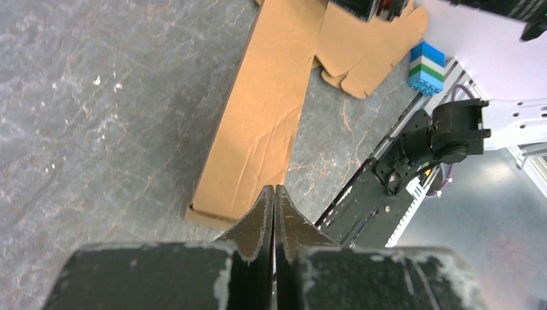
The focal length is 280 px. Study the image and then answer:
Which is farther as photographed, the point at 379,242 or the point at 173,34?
the point at 379,242

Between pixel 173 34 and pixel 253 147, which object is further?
pixel 173 34

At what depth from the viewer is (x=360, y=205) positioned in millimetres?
469

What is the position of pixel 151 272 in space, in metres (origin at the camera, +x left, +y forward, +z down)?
(0.014, 0.031, 0.013)

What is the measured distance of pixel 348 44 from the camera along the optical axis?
53.6 cm

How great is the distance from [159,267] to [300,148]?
1.388ft

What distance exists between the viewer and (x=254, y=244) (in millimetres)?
74

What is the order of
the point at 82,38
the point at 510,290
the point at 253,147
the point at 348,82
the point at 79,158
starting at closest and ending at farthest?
the point at 253,147, the point at 79,158, the point at 82,38, the point at 348,82, the point at 510,290

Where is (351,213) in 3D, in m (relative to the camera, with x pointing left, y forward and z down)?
(-0.122, 0.459, 0.095)

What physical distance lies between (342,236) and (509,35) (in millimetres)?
555

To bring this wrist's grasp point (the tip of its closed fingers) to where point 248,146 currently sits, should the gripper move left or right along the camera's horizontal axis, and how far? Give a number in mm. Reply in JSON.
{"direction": "left", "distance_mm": 22}

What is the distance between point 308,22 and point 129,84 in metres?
0.254

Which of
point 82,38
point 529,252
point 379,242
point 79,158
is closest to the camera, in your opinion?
point 79,158

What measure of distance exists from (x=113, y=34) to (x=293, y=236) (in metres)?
0.423

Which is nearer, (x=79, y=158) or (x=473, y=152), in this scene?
(x=79, y=158)

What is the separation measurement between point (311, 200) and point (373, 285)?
16.27 inches

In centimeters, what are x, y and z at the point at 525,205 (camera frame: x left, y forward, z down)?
(-57.3, 64.0, 11.4)

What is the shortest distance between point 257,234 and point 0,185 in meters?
0.366

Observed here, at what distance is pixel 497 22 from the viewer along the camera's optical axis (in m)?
0.575

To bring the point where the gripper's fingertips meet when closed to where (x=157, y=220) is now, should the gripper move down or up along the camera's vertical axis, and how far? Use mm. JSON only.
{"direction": "down", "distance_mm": 63}

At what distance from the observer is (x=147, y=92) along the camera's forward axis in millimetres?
380

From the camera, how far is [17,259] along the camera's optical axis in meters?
0.292

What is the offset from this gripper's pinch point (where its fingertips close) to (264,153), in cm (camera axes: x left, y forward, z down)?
(0.9, 8.1, -2.1)

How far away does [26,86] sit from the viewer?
12.94 inches

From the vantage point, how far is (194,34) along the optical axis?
0.425 metres

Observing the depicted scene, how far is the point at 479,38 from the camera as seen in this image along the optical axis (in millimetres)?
615

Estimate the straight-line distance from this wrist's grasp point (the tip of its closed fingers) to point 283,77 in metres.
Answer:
0.134
